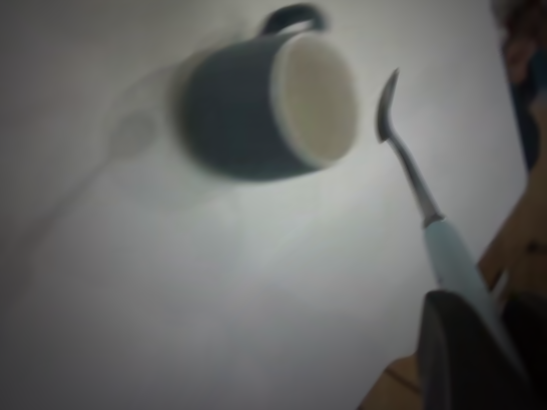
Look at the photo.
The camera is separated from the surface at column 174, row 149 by 35 cm.
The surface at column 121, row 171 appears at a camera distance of 32 cm.
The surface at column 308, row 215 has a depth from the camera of 45 cm.
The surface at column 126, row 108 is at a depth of 33 cm.
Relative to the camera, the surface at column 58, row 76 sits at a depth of 30 cm.
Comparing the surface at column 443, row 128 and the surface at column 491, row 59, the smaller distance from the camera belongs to the surface at column 443, row 128.
